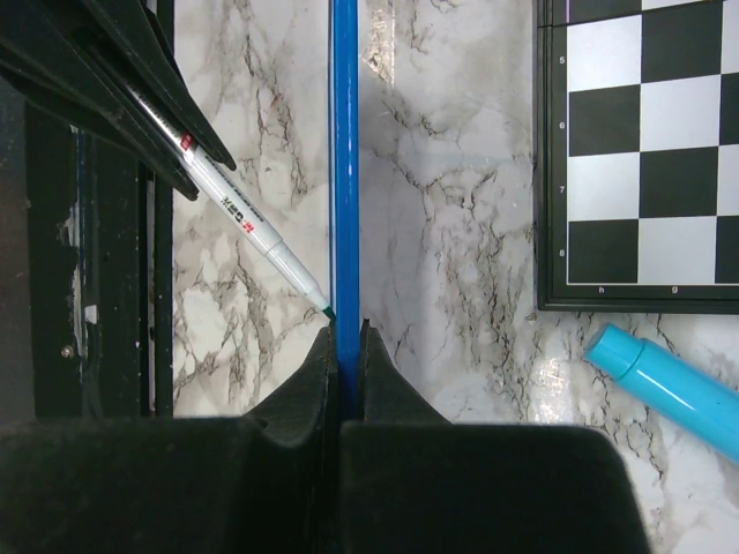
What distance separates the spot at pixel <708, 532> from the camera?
26.1 centimeters

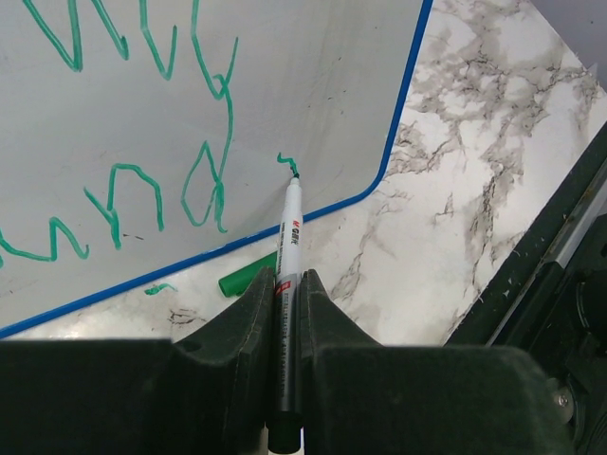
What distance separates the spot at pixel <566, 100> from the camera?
37.7 centimeters

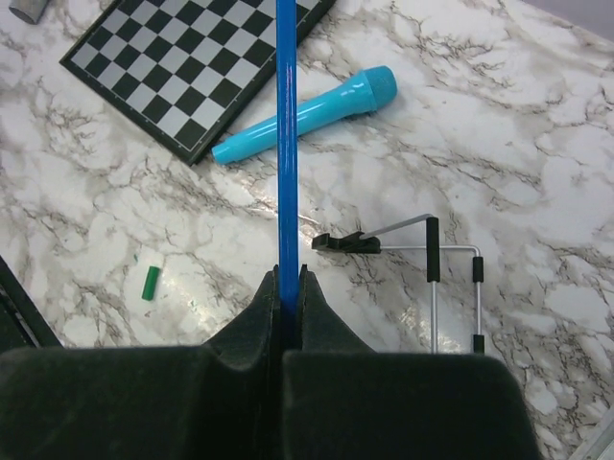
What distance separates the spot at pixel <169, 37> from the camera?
54.3 centimeters

